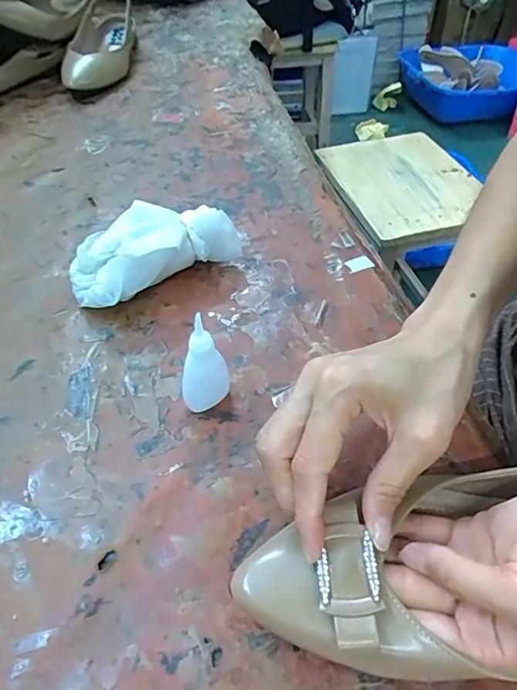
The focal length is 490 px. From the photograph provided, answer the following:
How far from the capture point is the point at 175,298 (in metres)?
0.42

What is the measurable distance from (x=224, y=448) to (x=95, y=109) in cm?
58.5

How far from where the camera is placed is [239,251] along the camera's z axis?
443mm

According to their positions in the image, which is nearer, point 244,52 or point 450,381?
point 450,381

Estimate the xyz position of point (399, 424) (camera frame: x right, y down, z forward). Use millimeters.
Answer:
(67, 38, 233)

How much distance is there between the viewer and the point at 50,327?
0.39m

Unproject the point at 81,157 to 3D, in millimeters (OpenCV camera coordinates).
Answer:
(-216, -228, 595)

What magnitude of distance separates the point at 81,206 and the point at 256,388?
1.012 feet

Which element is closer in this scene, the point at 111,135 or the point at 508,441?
the point at 508,441

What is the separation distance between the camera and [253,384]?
0.35m

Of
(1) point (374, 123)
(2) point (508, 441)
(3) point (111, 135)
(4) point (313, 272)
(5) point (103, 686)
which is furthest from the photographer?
(1) point (374, 123)

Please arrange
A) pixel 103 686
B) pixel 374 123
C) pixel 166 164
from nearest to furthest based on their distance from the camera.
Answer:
pixel 103 686 < pixel 166 164 < pixel 374 123

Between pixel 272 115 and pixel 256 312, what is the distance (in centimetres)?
35.0

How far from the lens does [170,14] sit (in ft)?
2.97

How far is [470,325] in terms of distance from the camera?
258mm

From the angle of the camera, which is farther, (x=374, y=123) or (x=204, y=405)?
(x=374, y=123)

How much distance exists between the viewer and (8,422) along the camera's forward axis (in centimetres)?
33.7

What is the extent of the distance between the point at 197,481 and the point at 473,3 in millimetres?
2796

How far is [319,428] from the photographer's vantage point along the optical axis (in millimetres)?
226

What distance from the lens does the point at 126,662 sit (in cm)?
24.1

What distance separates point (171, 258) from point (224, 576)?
9.42 inches

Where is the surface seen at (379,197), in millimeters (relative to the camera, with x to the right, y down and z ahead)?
(214, -261, 867)

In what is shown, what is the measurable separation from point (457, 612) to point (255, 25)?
92.9 centimetres
